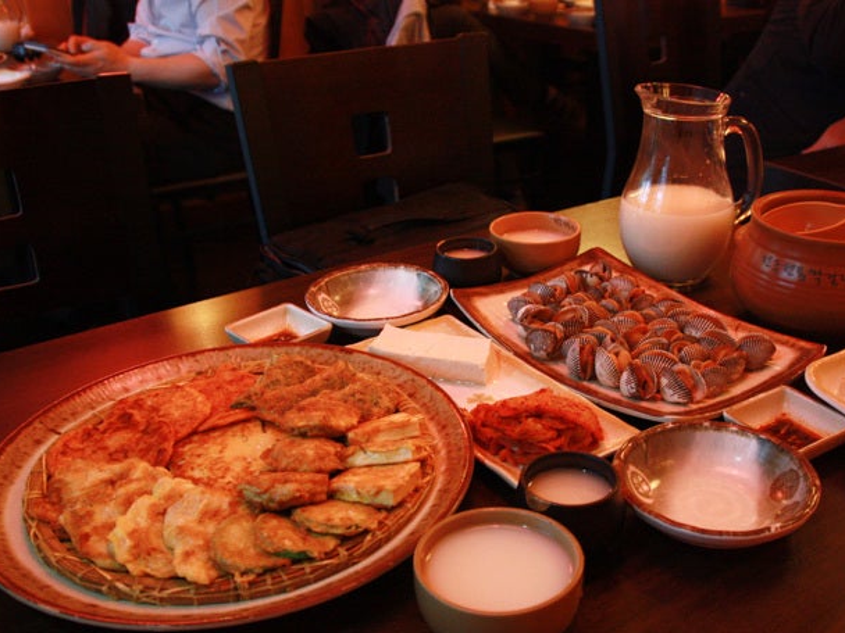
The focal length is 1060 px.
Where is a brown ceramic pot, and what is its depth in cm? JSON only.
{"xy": [823, 272], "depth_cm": 97.4}
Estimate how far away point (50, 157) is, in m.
1.366
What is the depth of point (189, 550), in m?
0.712
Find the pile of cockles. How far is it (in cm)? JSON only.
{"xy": [635, 338], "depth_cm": 96.5}
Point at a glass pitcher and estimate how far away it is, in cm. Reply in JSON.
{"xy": [684, 183], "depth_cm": 110.7}
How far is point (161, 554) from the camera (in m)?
0.713
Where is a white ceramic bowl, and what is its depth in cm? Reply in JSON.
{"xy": [716, 483], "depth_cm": 80.8}
